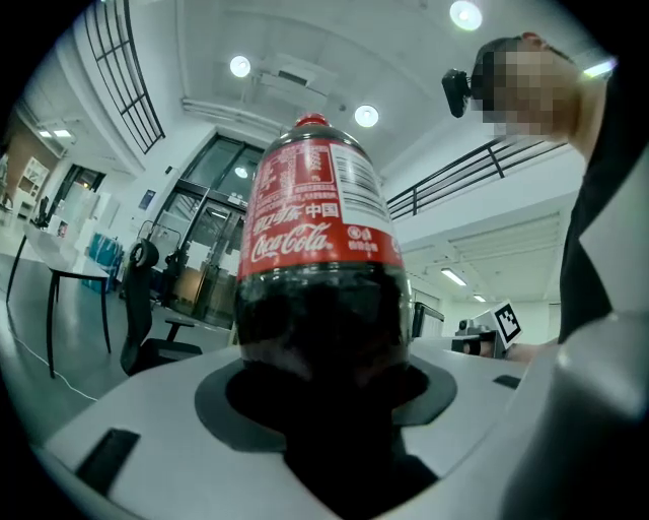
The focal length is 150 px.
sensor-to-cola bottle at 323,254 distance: 0.06 m
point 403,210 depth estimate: 2.77 m
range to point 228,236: 2.95 m
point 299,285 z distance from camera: 0.06 m
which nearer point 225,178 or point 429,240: point 429,240
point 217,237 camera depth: 2.86 m
